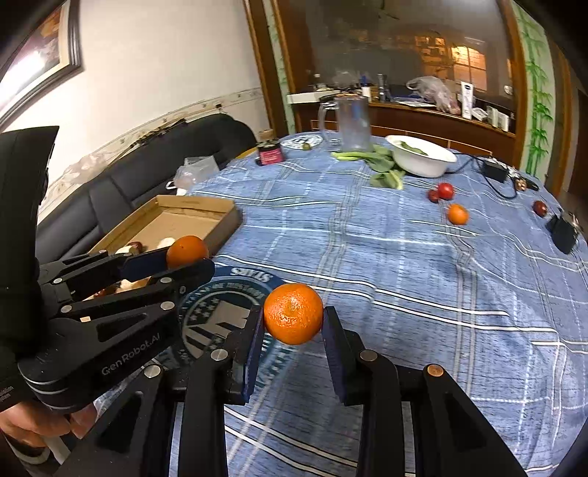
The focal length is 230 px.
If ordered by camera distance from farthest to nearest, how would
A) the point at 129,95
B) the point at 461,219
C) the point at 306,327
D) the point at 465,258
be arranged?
the point at 129,95
the point at 461,219
the point at 465,258
the point at 306,327

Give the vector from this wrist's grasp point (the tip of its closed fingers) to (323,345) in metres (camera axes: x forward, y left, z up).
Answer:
(0.047, -0.026, -0.040)

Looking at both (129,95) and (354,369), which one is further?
(129,95)

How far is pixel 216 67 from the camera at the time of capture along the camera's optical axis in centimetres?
111.2

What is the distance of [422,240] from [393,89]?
3.654 ft

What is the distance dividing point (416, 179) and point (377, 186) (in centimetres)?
9.6

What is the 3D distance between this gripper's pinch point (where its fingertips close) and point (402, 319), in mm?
115

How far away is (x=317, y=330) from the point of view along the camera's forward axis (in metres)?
0.112

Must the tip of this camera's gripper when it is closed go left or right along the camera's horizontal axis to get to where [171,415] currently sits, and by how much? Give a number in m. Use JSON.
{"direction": "left", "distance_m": 0.042}

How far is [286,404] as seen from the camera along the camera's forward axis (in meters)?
0.143

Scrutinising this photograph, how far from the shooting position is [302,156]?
0.524 meters

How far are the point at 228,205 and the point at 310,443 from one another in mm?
311

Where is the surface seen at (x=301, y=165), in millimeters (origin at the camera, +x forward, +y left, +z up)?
(471, -23, 194)

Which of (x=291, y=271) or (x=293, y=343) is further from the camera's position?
(x=291, y=271)

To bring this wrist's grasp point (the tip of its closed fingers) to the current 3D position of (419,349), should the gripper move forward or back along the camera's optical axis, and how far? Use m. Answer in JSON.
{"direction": "forward", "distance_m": 0.026}

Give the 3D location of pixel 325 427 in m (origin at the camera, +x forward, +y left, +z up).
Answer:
(0.124, -0.025, -0.125)

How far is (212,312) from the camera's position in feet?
0.719

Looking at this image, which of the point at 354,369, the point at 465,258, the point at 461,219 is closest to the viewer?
the point at 354,369

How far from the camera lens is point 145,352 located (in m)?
0.072

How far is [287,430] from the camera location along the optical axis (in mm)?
126

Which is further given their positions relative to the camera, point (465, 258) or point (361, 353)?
point (465, 258)

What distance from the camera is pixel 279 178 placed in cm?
42.2

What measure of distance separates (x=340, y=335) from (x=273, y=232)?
0.232 m

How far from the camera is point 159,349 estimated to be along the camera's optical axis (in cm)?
7.9

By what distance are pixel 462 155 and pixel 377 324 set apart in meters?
0.582

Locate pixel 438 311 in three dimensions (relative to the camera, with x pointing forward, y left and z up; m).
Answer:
(0.176, -0.141, -0.056)

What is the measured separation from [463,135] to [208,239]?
0.991 metres
